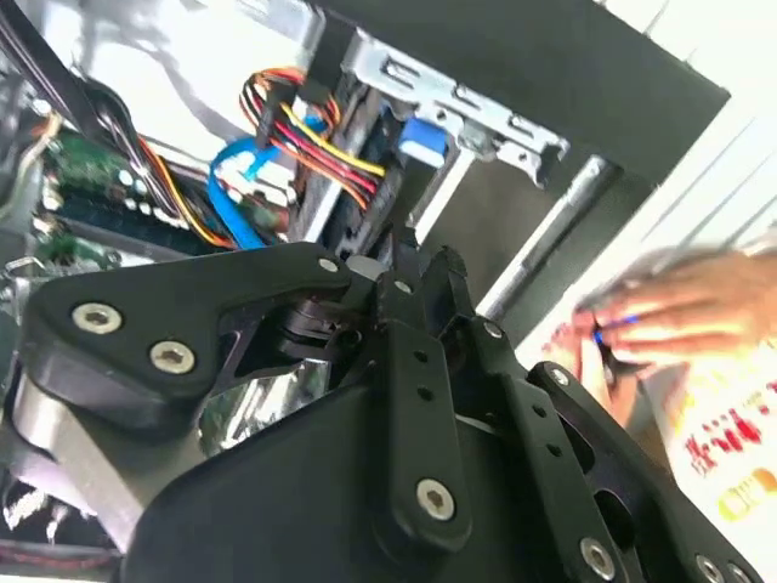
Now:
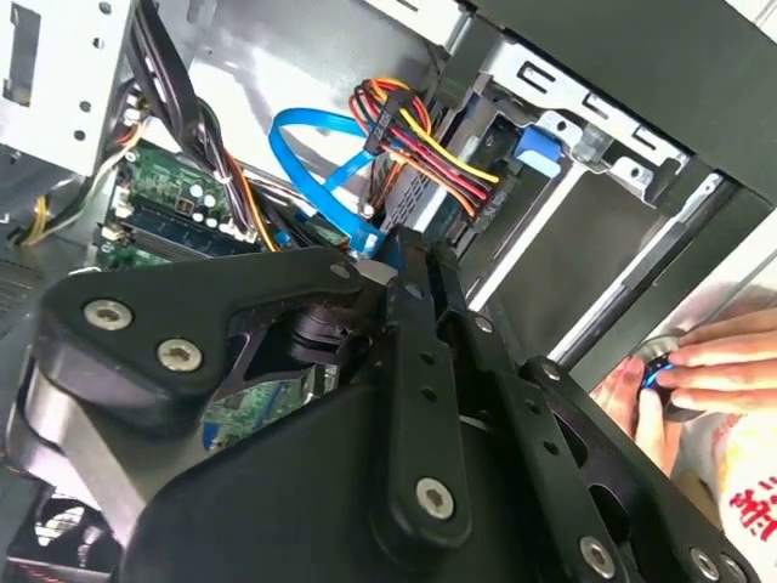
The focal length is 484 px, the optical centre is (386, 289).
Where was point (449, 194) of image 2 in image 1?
[342, 188]
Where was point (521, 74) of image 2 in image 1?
[384, 70]
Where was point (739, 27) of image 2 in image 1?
[593, 18]
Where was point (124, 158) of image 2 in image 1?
[47, 148]
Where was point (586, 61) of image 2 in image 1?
[447, 55]
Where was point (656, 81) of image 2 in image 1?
[520, 72]
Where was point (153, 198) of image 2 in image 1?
[84, 187]
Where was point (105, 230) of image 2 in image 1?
[36, 221]
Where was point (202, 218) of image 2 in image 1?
[135, 206]
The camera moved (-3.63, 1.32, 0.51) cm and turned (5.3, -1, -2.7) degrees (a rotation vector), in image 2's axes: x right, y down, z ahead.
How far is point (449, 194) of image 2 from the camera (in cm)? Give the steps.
In image 1: (342, 188)
Lens distortion: small
With the camera's turn undone = (342, 188) rotated by (-5.3, 1, 2.7) degrees = (355, 232)
Shift in x = 355 − 449 = -94 px
Pixels from centre = 355 − 386 = -31 px
Depth = (focal length × move right − pixels from centre × move ahead) / shift = (484 × (-3.63) − (-31) × 0.51) / (-94) = (-1756.92 − (-15.81)) / (-94) = -1741.11 / (-94) = 18.5 cm
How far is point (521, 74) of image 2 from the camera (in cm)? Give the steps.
In image 1: (384, 70)
Lens distortion: small
With the camera's turn undone = (384, 70) rotated by (-5.3, 1, 2.7) degrees = (401, 122)
Shift in x = 401 − 521 = -120 px
Pixels from centre = 401 − 386 = 15 px
Depth = (focal length × move right − pixels from centre × move ahead) / shift = (484 × (-3.63) − 15 × 0.51) / (-120) = (-1756.92 − 7.65) / (-120) = -1764.57 / (-120) = 14.7 cm
